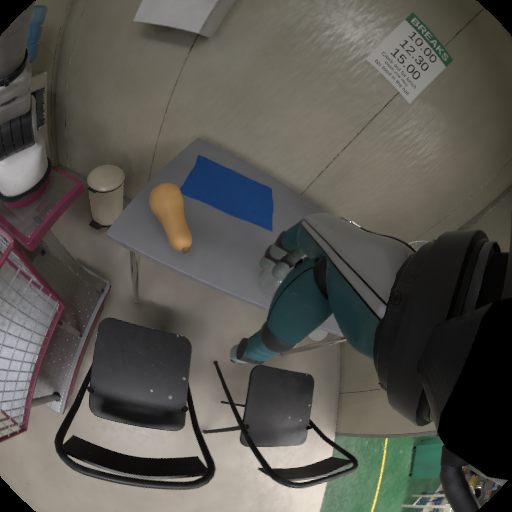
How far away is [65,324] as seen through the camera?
491 millimetres

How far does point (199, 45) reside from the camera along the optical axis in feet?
1.782

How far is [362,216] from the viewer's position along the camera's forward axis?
116.7cm

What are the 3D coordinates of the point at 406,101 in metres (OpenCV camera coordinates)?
(0.714, -0.733, 0.574)

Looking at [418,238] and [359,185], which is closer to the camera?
[359,185]

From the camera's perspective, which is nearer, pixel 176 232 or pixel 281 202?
pixel 176 232

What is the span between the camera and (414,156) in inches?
30.45

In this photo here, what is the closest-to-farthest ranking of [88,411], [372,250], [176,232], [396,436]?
1. [372,250]
2. [176,232]
3. [88,411]
4. [396,436]

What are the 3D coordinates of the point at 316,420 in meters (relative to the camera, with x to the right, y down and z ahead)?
(0.470, 1.279, 1.170)

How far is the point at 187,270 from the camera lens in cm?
55.1

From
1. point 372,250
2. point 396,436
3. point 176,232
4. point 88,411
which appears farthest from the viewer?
point 396,436

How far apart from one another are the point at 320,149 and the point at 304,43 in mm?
550

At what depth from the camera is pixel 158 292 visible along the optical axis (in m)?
1.155

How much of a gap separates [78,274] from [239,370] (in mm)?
1053

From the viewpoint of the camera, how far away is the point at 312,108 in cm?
74.7

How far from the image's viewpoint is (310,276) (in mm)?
87

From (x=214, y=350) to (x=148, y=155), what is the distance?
1.291 m

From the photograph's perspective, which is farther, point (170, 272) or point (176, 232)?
point (170, 272)

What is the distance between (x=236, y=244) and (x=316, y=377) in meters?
1.350

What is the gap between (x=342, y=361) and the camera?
156.7 centimetres

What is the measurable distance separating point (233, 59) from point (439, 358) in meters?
1.075

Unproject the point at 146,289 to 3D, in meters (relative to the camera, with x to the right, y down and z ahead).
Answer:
(-0.676, 0.207, 1.122)

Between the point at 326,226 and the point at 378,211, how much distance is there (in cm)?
127.7
